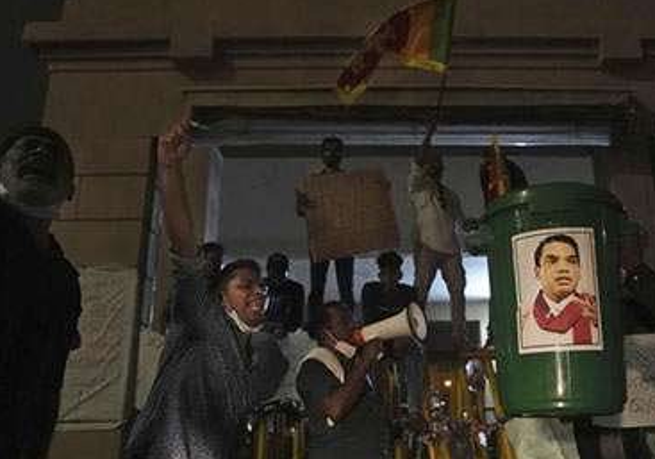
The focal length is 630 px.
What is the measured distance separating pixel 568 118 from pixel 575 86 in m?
0.97

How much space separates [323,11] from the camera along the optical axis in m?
8.75

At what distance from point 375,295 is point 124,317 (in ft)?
9.34

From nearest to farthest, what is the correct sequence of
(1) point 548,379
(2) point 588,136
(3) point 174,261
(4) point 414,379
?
1. (1) point 548,379
2. (3) point 174,261
3. (4) point 414,379
4. (2) point 588,136

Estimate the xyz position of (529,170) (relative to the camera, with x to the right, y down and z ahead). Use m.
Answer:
(3.46, -1.00, 10.52)

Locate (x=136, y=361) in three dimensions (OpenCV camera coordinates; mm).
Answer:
(-2119, 1494, 7167)

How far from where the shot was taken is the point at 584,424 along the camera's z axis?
3977mm

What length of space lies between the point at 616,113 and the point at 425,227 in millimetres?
2728

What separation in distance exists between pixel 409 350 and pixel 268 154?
451 centimetres

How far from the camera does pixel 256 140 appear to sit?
793cm

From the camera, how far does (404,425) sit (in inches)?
204

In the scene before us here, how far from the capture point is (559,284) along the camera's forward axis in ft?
7.32

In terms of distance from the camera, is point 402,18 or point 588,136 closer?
point 402,18

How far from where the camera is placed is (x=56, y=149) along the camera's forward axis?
2.03 metres

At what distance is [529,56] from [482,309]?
7.15m

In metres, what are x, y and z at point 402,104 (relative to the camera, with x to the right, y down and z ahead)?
(0.97, -1.57, 8.06)

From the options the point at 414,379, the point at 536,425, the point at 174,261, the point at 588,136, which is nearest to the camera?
the point at 174,261

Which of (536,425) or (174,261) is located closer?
(174,261)

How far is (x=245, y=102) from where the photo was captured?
7.92 metres

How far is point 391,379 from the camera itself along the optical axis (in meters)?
5.76

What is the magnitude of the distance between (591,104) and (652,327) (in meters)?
3.79

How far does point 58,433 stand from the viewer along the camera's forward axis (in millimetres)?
6686

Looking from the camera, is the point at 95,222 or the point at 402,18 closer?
the point at 402,18
